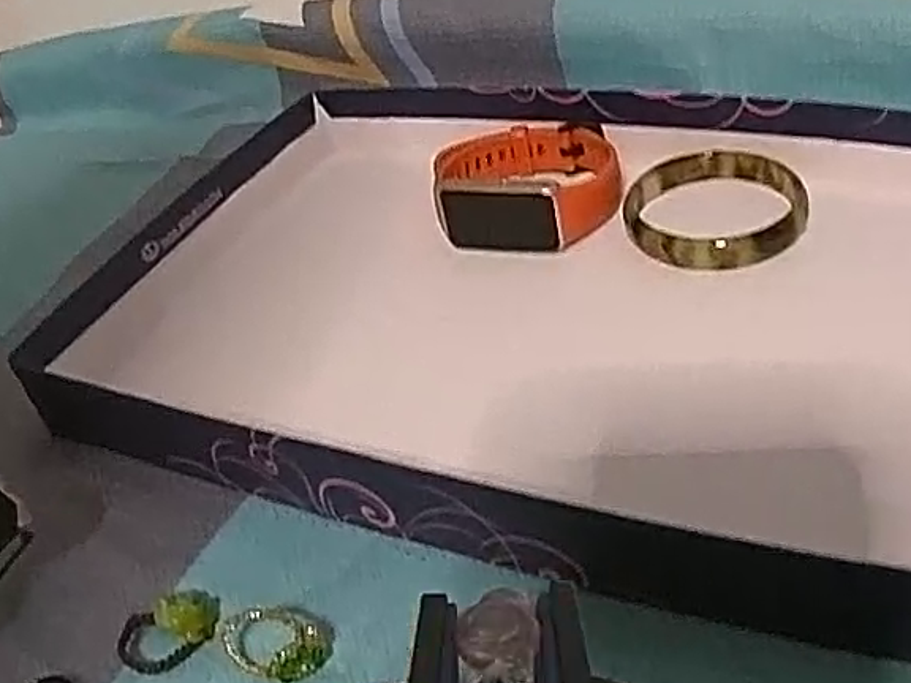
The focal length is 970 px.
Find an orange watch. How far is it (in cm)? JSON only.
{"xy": [530, 185], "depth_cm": 30.9}
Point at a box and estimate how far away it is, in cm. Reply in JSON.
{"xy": [812, 441], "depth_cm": 23.7}
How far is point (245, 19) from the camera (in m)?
0.49
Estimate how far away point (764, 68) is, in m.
0.37
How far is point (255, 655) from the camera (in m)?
0.23
